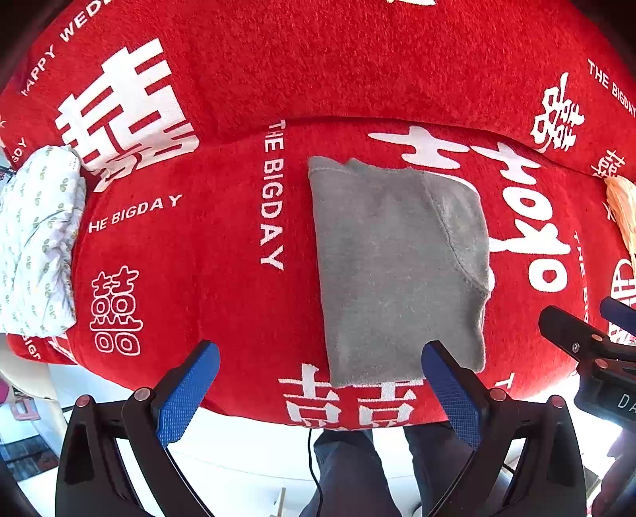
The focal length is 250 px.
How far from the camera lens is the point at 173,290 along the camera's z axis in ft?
1.164

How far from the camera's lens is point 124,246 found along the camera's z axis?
363mm

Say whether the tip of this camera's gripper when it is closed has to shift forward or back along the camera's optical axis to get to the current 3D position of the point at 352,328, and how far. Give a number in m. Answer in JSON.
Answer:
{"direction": "forward", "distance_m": 0.140}

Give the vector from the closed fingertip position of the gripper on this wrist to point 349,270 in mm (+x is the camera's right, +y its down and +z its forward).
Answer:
(34, -36, 145)

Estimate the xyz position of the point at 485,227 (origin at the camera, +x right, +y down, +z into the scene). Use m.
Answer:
(0.223, -0.060, 0.273)

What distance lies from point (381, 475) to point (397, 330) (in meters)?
0.282

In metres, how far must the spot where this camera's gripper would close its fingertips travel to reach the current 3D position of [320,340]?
0.188

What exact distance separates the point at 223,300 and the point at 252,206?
15.1 centimetres

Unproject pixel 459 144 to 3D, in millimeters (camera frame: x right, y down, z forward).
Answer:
(256, -232, 352)

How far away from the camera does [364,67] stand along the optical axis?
0.248 meters

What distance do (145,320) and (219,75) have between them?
1.392 ft

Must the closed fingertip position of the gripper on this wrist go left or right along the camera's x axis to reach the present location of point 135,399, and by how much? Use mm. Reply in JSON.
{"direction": "left", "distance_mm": 64}

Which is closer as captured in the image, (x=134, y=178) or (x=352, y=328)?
(x=352, y=328)

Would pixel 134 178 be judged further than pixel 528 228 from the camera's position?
Yes

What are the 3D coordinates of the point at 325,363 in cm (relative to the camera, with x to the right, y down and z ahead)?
(0.7, 12.1, 30.7)

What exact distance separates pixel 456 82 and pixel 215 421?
4.032 ft

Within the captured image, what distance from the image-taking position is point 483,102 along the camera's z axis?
10.16 inches

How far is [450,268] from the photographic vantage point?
264 millimetres

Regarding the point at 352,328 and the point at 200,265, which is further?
the point at 200,265

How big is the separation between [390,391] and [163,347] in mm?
366

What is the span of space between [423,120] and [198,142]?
1.452 feet

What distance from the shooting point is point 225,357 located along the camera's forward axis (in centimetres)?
33.3

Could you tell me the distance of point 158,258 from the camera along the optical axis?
0.362 metres

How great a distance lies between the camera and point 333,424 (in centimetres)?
32.5

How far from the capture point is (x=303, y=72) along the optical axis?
0.266 meters
